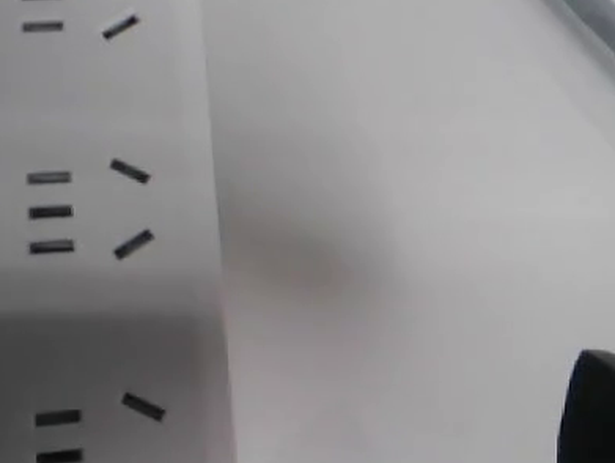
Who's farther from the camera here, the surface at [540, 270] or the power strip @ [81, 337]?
the surface at [540, 270]
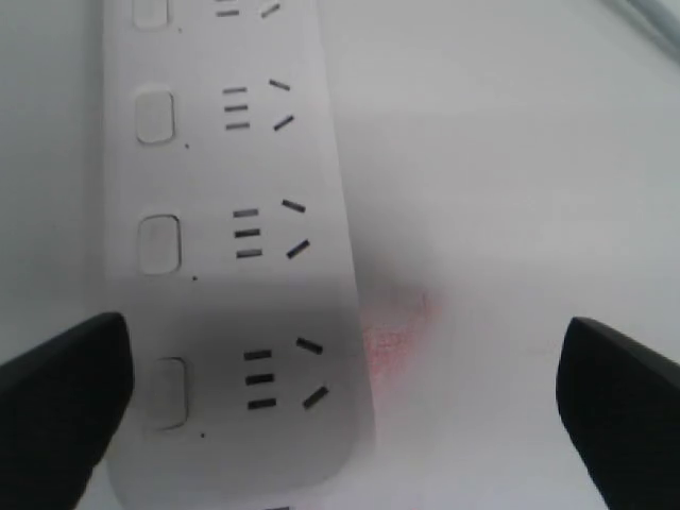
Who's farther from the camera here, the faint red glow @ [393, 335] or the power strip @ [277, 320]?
the faint red glow
